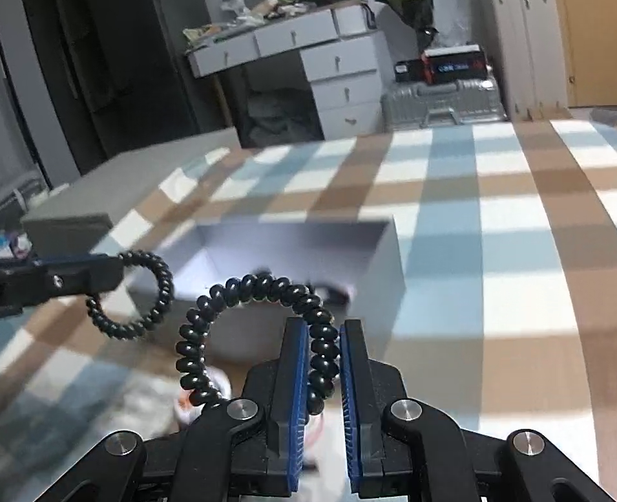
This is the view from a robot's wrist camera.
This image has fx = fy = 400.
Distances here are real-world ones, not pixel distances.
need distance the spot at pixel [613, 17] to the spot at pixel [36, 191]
Looks like 299.4 cm.

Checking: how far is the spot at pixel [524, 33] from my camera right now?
That's 124.3 cm.

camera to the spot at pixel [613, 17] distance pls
The camera is 135.7 cm from the spot at pixel [613, 17].

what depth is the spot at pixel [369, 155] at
It's 56.9 cm away.

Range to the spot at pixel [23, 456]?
22.5 cm or so.

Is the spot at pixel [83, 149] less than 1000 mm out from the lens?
No.

